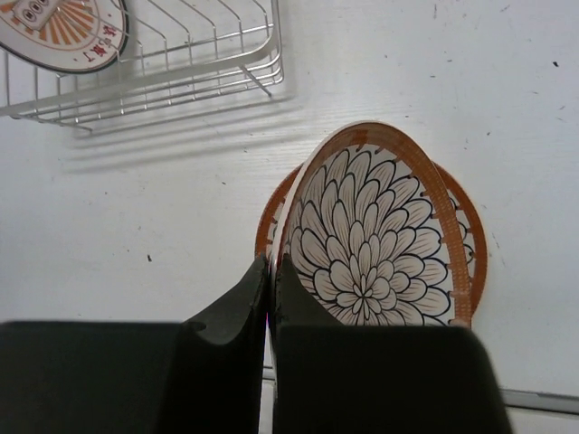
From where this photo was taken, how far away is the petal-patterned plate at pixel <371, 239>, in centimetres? 21.9 cm.
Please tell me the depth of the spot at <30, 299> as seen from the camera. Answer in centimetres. 44.1 cm.
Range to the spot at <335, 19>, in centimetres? 37.7 cm.
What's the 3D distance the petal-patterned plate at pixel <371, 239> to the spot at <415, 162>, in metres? 0.057 m.
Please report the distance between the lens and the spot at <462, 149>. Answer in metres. 0.341 m.
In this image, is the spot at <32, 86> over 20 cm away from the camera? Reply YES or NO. YES.
